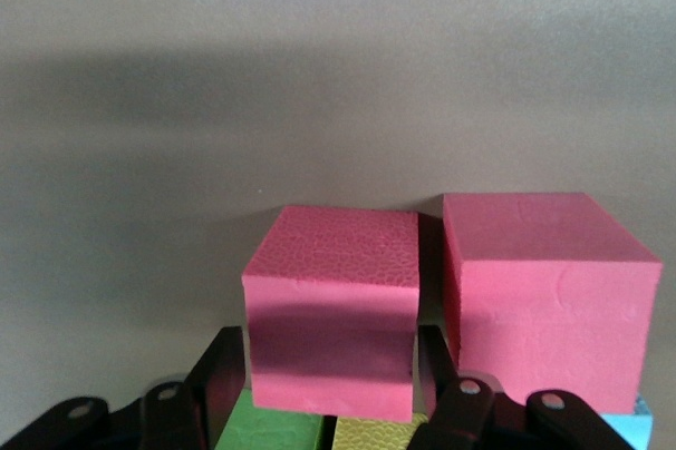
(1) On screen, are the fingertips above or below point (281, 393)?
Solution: The fingertips appear above point (281, 393) in the photo.
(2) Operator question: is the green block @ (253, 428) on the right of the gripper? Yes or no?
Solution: No
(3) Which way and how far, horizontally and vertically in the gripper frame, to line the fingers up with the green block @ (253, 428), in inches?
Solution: You'd move 1.7 in left and 2.8 in down.
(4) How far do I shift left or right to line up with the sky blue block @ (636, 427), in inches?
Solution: Maybe 4.2 in right.
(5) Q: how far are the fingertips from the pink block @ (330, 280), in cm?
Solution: 3.6 cm.
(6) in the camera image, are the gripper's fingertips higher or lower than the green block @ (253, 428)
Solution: In the camera image, the gripper's fingertips appear higher than the green block @ (253, 428).
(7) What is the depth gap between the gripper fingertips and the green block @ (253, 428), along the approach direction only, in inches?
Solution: About 1.9 in.
